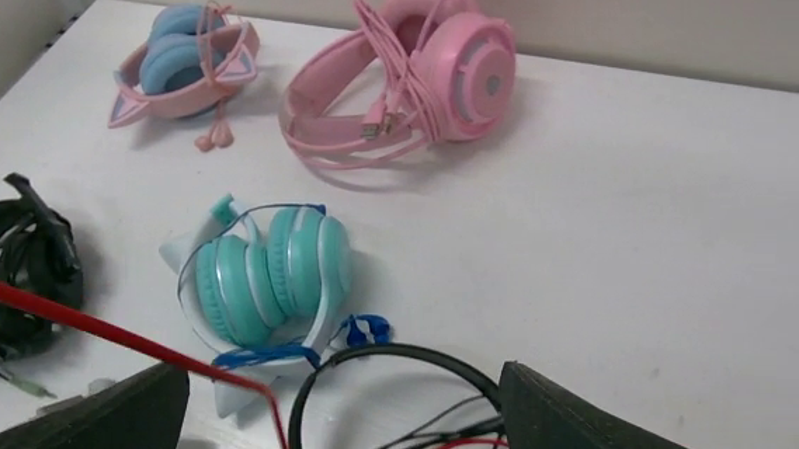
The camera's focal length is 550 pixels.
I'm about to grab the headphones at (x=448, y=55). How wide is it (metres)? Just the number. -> 0.125
